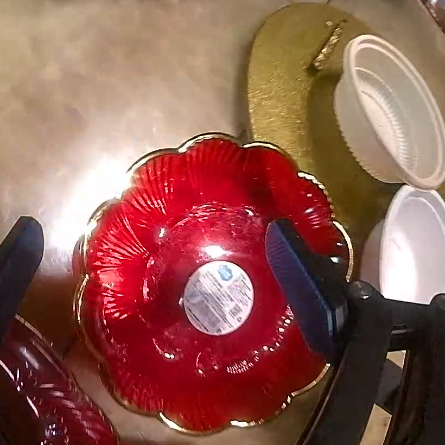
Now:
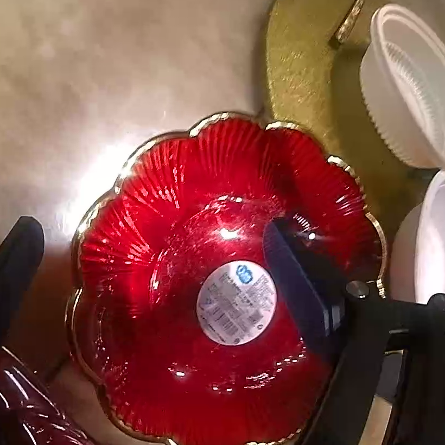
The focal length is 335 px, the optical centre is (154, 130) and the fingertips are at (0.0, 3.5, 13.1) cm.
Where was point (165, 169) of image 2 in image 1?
[157, 181]
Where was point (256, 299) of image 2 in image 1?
[236, 294]
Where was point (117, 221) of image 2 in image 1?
[117, 225]
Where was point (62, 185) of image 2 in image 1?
[67, 194]
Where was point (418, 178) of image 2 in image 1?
[388, 192]
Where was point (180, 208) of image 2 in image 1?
[169, 215]
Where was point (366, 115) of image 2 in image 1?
[339, 136]
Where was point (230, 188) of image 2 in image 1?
[213, 198]
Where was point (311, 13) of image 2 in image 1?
[291, 42]
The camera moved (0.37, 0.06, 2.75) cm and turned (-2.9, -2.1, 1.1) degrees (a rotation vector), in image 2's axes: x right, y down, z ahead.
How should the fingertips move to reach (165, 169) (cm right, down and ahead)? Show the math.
Match in image 1: (157, 181)
Lens distortion: small
With the camera's turn undone = (157, 181) rotated by (2.9, 2.1, -1.1) degrees = (170, 164)
Disparity in x = 170 − 165 = 5 px, too small to triangulate
Depth by eye ≈ 13.7 cm
Right of the camera = (x − centre x) × depth ÷ focal length = (165 − 154) × 13.7 ÷ 335 = 0.4 cm
Down from the camera = (y − centre y) × depth ÷ focal length = (169 − 130) × 13.7 ÷ 335 = 1.6 cm
Offset = (right, down, depth) − fingertips = (0.4, 1.6, 13.7) − (0.0, 3.5, 13.1) = (0.4, -1.9, 0.6) cm
Between the fingers? maybe
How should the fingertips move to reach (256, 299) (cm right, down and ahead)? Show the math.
Match in image 1: (236, 294)
Lens distortion: noticeable, but triangulation still works here
With the camera's turn undone = (236, 294) rotated by (2.9, 2.1, -1.1) degrees = (250, 273)
Disparity in y = 273 − 299 = -26 px
Pixels from centre = 273 − 130 = 143 px
Depth = (focal length × move down − pixels from centre × move ahead) ÷ disparity = (335 × 0.06 − 143 × 2.75) ÷ (-26) = (20.1 − 393.25) ÷ (-26) = -373.15 ÷ (-26) = 14.4 cm
Right of the camera ≈ 5.0 cm
Down from the camera ≈ 8.3 cm
Offset = (right, down, depth) − fingertips = (5.0, 8.3, 14.4) − (0.0, 3.5, 13.1) = (5.0, 4.8, 1.3) cm
Between the fingers? no
